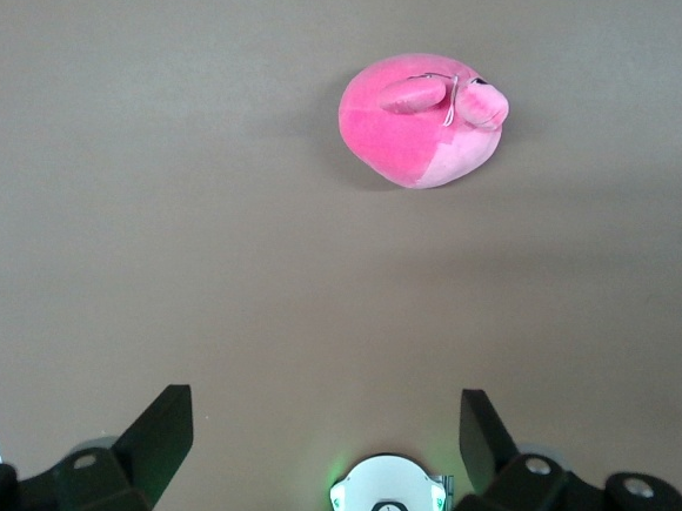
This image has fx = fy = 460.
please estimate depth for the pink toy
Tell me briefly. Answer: Looking through the camera, the pink toy is about 52.7 cm away.
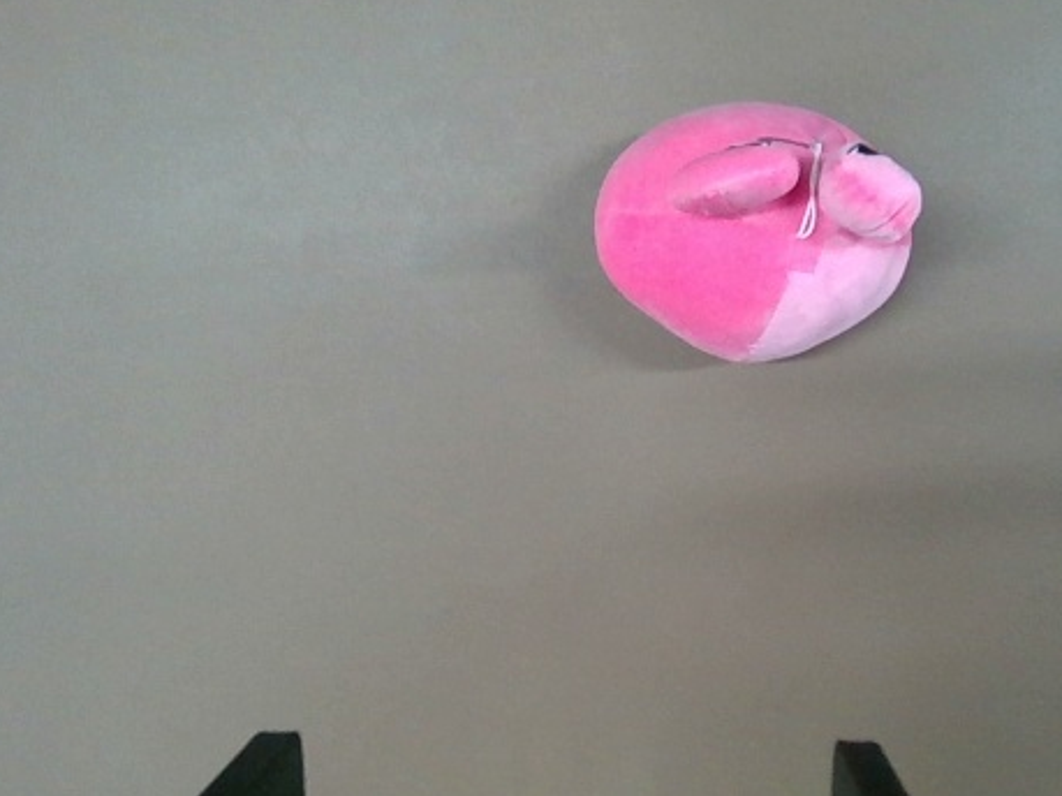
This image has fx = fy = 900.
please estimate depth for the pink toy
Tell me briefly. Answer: Looking through the camera, the pink toy is about 53.5 cm away.
